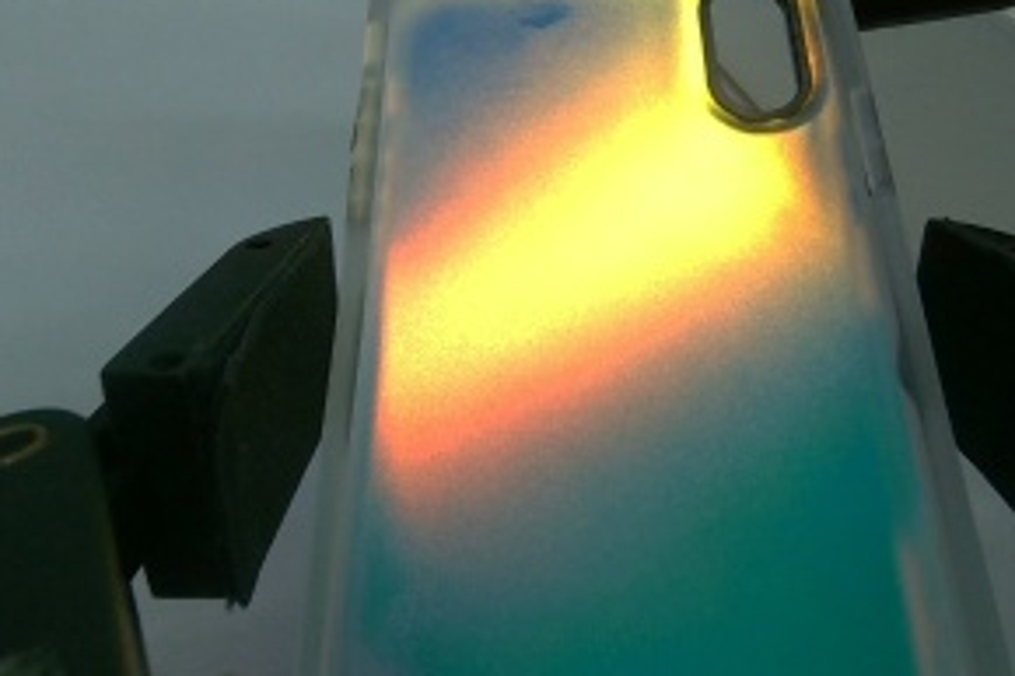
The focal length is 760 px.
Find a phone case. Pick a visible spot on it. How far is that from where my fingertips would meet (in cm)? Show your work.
Where the fingertips would meet: at (614, 269), depth ~ 11.2 cm
Phone case: at (642, 492), depth ~ 7.4 cm
Ahead = object depth - fingertip depth = 7.4 - 11.2 = -3.8 cm
Right of the fingertips ~ 0.0 cm
Down from the fingertips ~ 2.1 cm
Distance = sqrt(ahead**2 + right**2 + down**2) = sqrt((-3.8)**2 + 0.0**2 + 2.1**2) = 4.3 cm
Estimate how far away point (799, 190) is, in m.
0.09
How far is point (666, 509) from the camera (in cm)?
7.4
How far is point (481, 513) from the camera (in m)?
0.07
